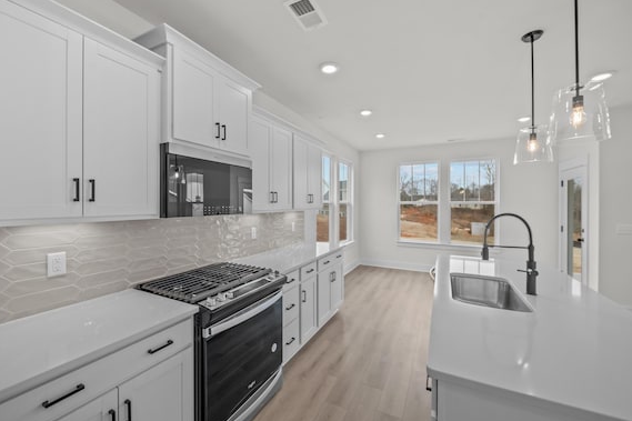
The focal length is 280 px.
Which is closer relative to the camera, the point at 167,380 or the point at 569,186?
the point at 167,380

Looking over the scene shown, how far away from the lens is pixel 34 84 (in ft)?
3.79

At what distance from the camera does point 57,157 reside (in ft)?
4.05

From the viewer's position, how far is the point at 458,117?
13.4ft

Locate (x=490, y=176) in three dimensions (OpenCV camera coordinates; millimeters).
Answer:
(3448, -689, 5617)

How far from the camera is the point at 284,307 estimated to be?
242 centimetres

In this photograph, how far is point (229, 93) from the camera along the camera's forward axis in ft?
6.78

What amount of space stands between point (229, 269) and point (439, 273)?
1.65m

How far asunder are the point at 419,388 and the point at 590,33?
9.76 ft

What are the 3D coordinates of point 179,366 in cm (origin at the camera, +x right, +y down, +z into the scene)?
(-71, 81, 145)

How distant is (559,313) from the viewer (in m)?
1.43

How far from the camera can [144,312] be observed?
1.45 meters

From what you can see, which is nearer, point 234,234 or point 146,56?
point 146,56

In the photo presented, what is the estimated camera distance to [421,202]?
616cm

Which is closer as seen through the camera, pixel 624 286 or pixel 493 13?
pixel 493 13

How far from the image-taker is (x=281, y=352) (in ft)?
7.44

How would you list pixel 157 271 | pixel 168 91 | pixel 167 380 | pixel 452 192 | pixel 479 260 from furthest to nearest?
pixel 452 192
pixel 479 260
pixel 157 271
pixel 168 91
pixel 167 380

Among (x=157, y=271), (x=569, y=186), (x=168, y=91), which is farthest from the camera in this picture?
(x=569, y=186)

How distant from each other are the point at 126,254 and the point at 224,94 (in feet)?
4.22

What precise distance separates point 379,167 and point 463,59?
4076mm

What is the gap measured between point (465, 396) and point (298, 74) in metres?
2.69

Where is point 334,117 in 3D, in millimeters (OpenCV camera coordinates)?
(266, -1347, 4016)

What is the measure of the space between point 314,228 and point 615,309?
3236 millimetres
